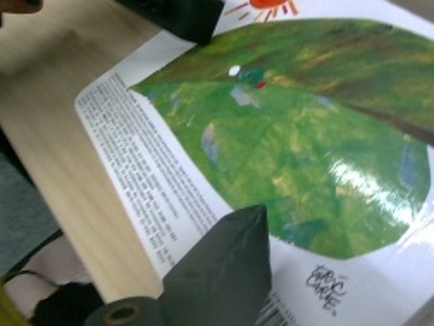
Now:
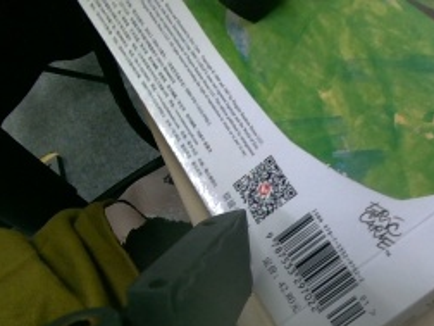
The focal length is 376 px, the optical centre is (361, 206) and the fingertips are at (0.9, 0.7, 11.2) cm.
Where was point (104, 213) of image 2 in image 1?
[3, 288]
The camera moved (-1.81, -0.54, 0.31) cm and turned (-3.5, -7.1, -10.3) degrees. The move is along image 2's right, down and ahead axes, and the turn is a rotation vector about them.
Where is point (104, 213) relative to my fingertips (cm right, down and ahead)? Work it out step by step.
Match in image 1: (3, 288)
Lens distortion: small
Corrected for the turn = (3, 288) rotated by (3.5, 7.1, 10.3) degrees = (79, 203)
Parallax in x = 79 - 104 = -25 px
Pixels from centre = 79 - 361 = -282 px
Depth = (focal length × move right - pixels from centre × move ahead) / parallax = (376 × (-1.81) - (-282) × 0.31) / (-25) = (-680.56 - (-87.42)) / (-25) = -593.14 / (-25) = 23.7 cm
Right of the camera = (x - centre x) × depth / focal length = (104 - 361) × 23.7 / 376 = -16.2 cm
Down from the camera = (y - centre y) × depth / focal length = (213 - 206) × 23.7 / 376 = 0.4 cm
From the fingertips = (right, down, depth) - fingertips = (-16.2, 0.4, 23.7) - (0.9, 0.7, 11.2) = (-17.1, -0.3, 12.5) cm
Is that point where the fingertips would close? no
